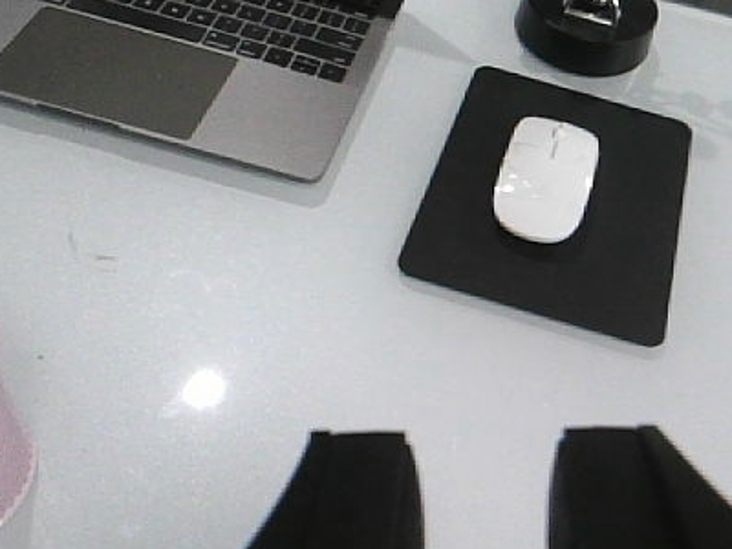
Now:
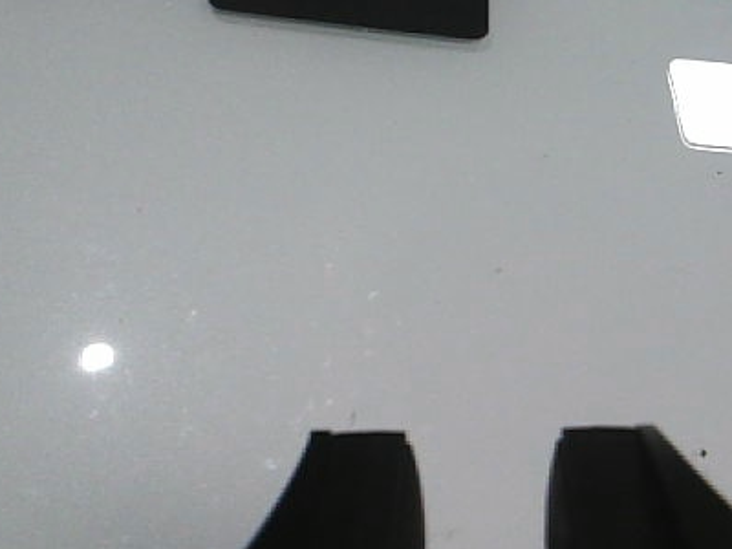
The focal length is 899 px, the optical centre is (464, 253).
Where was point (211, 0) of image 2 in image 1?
[400, 263]
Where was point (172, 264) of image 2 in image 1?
out of view
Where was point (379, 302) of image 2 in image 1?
out of view
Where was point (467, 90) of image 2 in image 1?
[636, 411]
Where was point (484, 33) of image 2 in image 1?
[659, 341]
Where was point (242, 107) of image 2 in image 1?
[411, 396]
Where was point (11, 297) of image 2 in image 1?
out of view
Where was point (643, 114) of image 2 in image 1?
out of view
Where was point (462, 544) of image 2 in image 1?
out of view
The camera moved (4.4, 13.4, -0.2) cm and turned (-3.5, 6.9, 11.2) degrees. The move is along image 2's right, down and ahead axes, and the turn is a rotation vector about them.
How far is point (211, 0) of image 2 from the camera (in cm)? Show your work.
Same point in image 1: (400, 263)
Lens distortion: small
Corrected for the turn = (400, 263) rotated by (3.5, -6.9, -11.2) degrees = (288, 231)
Parallax in y = 231 − 0 = 231 px
Pixels from centre = 231 − 253 = -22 px
Depth = (focal length × move down − pixels from centre × move ahead) ÷ parallax = (899 × 13.4 − (-22) × (-0.2)) ÷ 231 = (12046.6 − 4.4) ÷ 231 = 12042.2 ÷ 231 = 52.1 cm
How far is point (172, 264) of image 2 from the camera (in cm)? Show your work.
Same point in image 1: out of view, so can't triangulate
Depth ≈ 40.8 cm
